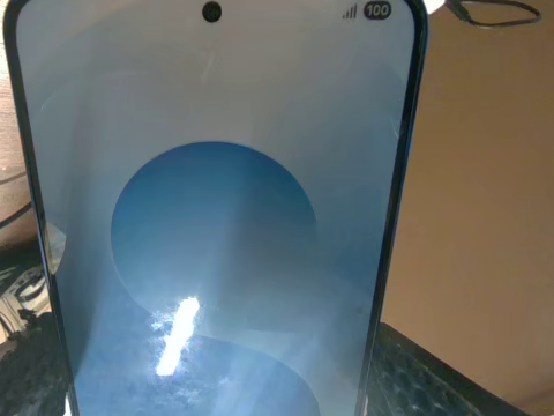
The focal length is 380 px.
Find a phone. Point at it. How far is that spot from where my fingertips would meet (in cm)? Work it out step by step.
Where the fingertips would meet: pixel (218, 341), depth ≈ 9.5 cm
Phone: pixel (215, 113), depth ≈ 7.5 cm
Ahead = object depth - fingertip depth = 7.5 - 9.5 = -2.0 cm
Right of the fingertips ≈ 0.0 cm
Down from the fingertips ≈ -5.3 cm
Straight-line distance = sqrt(ahead^2 + right^2 + down^2) = sqrt((-2.0)^2 + 0.0^2 + (-5.3)^2) = 5.7 cm
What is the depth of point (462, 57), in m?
0.743
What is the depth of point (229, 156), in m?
0.078
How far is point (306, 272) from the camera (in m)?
0.086
